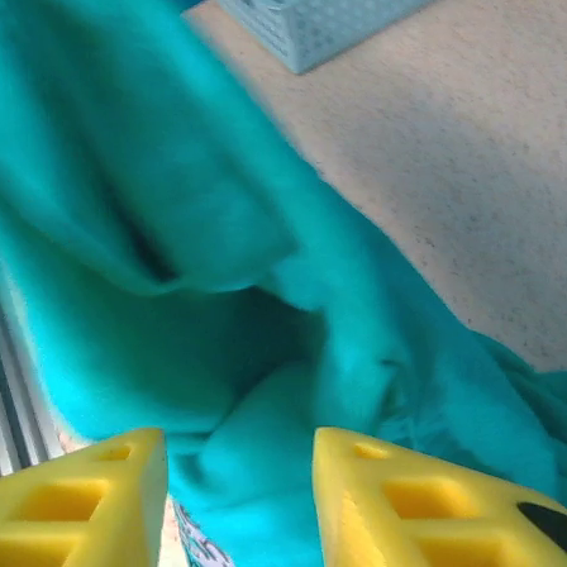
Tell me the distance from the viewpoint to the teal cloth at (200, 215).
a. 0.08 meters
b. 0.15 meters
a.
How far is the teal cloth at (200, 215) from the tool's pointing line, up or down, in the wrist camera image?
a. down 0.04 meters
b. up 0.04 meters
b.
